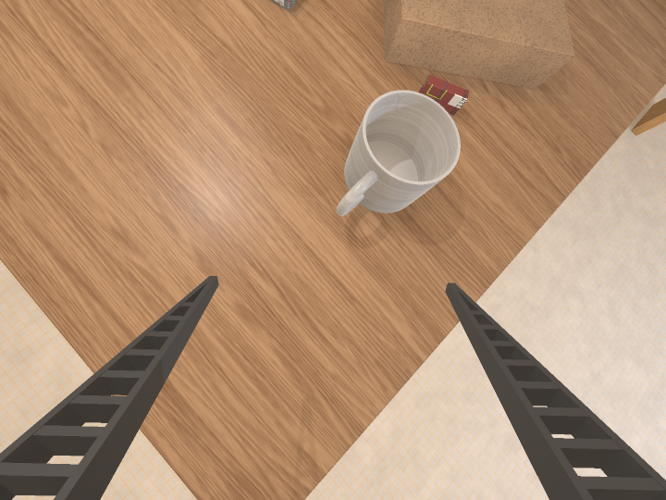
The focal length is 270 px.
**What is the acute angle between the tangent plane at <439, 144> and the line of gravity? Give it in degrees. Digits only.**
0

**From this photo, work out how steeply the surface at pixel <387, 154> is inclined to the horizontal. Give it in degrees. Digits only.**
0

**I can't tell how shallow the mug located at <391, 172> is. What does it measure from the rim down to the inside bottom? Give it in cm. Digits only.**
7.1

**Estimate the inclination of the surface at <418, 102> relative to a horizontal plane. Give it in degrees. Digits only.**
90

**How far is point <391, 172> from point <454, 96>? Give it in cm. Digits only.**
11.7

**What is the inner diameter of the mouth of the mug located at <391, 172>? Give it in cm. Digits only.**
8.4

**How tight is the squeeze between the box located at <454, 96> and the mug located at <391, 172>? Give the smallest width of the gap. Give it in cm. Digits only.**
7.0

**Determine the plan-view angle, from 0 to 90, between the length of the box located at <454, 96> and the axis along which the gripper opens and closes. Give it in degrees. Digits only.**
15

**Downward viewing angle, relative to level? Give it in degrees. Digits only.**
74

